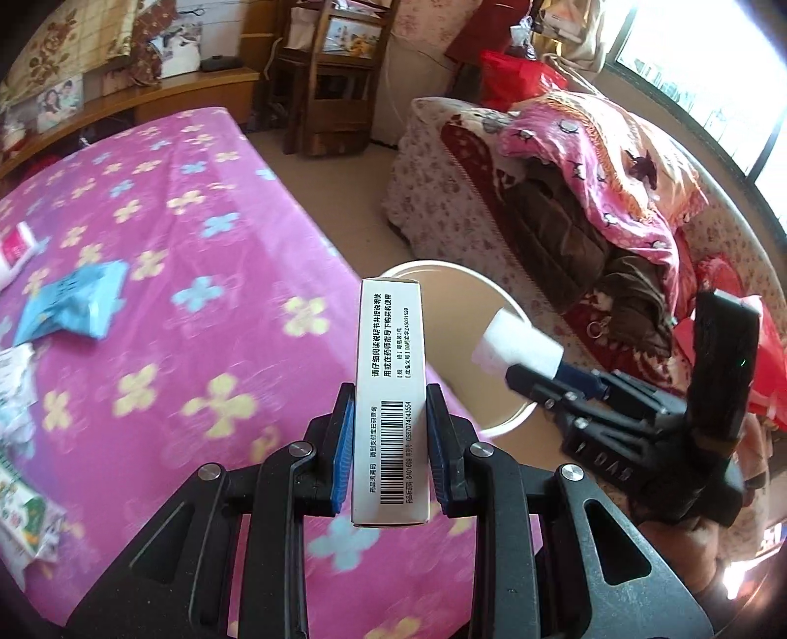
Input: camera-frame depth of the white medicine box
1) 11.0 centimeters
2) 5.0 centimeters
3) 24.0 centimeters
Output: 1
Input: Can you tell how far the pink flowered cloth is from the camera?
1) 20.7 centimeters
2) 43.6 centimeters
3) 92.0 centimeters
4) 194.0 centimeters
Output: 1
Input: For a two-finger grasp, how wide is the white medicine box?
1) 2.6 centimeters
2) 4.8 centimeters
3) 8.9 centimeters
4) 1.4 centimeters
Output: 1
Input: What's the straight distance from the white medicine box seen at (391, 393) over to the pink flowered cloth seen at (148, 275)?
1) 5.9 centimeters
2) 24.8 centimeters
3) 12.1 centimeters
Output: 2
